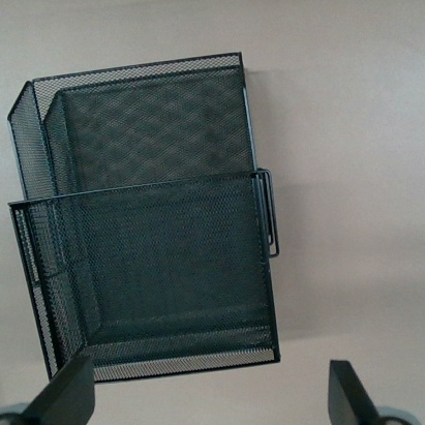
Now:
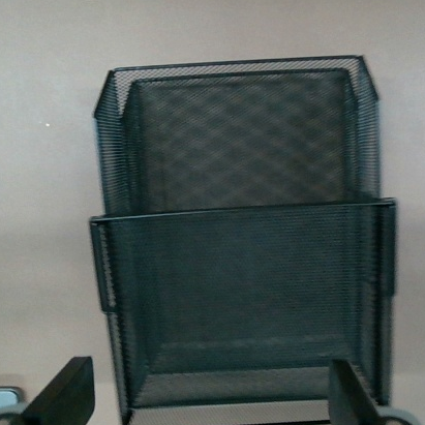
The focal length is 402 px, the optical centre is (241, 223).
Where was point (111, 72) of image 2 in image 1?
[28, 83]
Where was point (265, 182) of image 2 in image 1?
[182, 170]
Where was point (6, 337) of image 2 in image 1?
out of view
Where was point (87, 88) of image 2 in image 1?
hidden
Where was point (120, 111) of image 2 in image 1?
[41, 115]
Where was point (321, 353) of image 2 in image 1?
[244, 320]
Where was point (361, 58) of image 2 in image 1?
[240, 54]
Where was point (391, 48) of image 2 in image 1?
[281, 44]
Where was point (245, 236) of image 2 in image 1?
[168, 219]
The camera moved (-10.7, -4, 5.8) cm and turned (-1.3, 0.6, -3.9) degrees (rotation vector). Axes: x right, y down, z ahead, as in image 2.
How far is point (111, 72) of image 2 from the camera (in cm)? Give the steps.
Same point in image 1: (28, 83)
Lens distortion: small
With the camera's turn undone = (28, 83) rotated by (1.3, -0.6, 3.9) degrees = (31, 57)
Shift in x = 31 - 111 = -80 px
Pixels from centre = 31 - 241 = -210 px
Depth = (focal length · move right - pixels from centre · move ahead) / shift = (402 · (-10.7) - (-210) · 5.8) / (-80) = (-4301.4 - (-1218)) / (-80) = -3083.4 / (-80) = 38.5 cm
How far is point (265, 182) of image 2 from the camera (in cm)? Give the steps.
Same point in image 1: (182, 170)
Lens distortion: small
With the camera's turn undone = (182, 170) rotated by (1.3, -0.6, 3.9) degrees = (182, 157)
Shift in x = 182 - 265 = -83 px
Pixels from centre = 182 - 241 = -59 px
Depth = (focal length · move right - pixels from centre · move ahead) / shift = (402 · (-10.7) - (-59) · 5.8) / (-83) = (-4301.4 - (-342.2)) / (-83) = -3959.2 / (-83) = 47.7 cm
